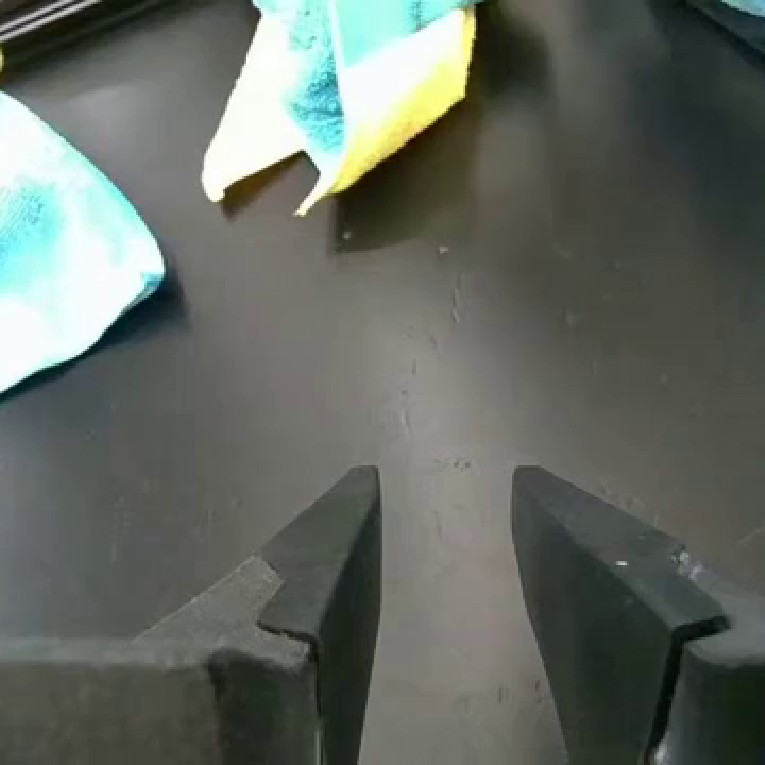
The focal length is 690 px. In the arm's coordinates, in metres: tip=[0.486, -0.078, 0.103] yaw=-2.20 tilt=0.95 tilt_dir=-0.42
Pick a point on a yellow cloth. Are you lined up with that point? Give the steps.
Yellow cloth: pixel (404, 86)
Going straight down, the gripper lands at: (529, 650)
Gap right in the picture ≈ -0.023 m
Gap up in the picture ≈ 0.217 m
Picture right, in the arm's axes = (cos(yaw), sin(yaw)) = (cos(-2.20), sin(-2.20)) = (-0.589, -0.808)
Picture up, in the arm's axes = (-sin(yaw), cos(yaw)) = (0.808, -0.589)
Move = gap right * picture right + gap up * picture up = -0.023 * (-0.589, -0.808) + 0.217 * (0.808, -0.589) = (0.189, -0.109) m
New position = tip + move = (0.486, -0.078) + (0.189, -0.109) = (0.675, -0.187) m
Distance to move = sqrt(0.189^2 + (-0.109)^2) = 0.218 m
Lined up (within 0.02 m)? 0.218 >= 0.02, so no
